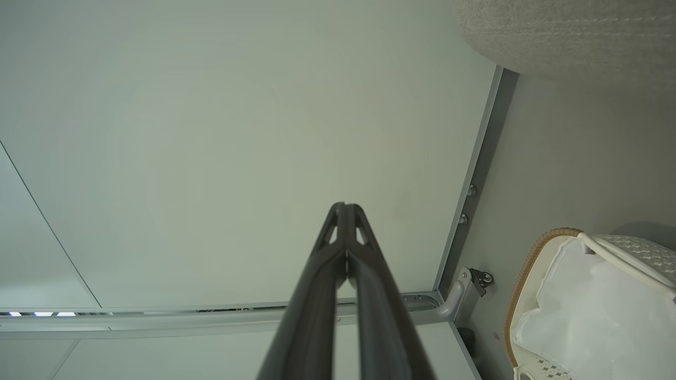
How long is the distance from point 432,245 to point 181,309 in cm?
89.9

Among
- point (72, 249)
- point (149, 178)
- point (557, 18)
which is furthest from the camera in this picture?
point (72, 249)

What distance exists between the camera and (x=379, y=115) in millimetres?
610

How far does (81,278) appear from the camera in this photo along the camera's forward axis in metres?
0.777

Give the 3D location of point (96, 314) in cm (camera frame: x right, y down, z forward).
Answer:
(-81.8, 41.8, 83.2)

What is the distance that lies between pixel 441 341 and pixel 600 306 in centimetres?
45.8

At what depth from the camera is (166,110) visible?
0.567 meters

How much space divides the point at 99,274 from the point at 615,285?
125.3 centimetres

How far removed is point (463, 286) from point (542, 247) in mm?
402

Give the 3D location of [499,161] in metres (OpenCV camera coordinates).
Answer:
(0.433, -0.079, 0.687)

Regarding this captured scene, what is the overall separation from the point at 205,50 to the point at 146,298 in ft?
2.758

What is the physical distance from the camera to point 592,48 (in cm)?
15.4

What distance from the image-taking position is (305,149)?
0.642 m

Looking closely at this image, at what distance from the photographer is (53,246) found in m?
0.699

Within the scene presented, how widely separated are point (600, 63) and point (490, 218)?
64.3 cm

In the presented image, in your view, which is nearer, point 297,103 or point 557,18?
point 557,18

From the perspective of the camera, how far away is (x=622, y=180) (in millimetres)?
391

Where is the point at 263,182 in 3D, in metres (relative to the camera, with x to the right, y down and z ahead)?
(-0.195, -0.022, 0.677)

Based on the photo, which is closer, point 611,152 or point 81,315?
point 611,152

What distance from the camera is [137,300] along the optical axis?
2.849ft

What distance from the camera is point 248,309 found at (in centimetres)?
90.7

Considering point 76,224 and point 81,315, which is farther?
point 81,315

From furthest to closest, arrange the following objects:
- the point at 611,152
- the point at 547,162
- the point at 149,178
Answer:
the point at 149,178 → the point at 547,162 → the point at 611,152
